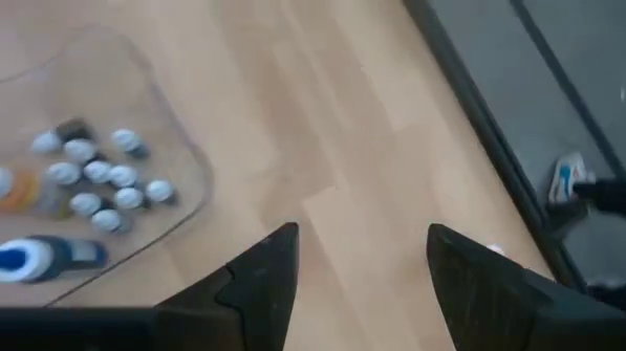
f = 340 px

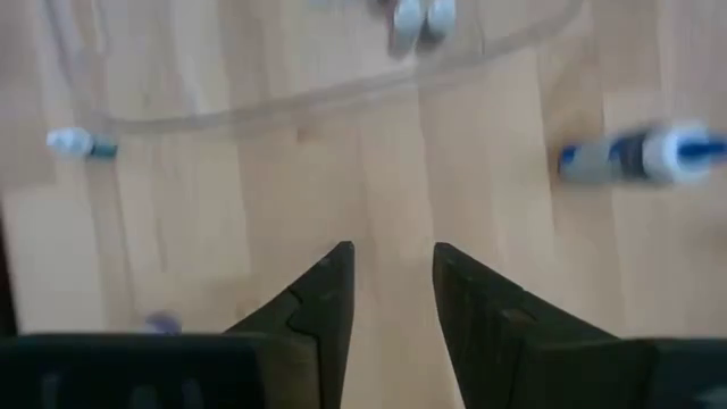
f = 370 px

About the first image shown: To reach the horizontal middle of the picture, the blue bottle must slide right.
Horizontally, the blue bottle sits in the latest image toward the right.
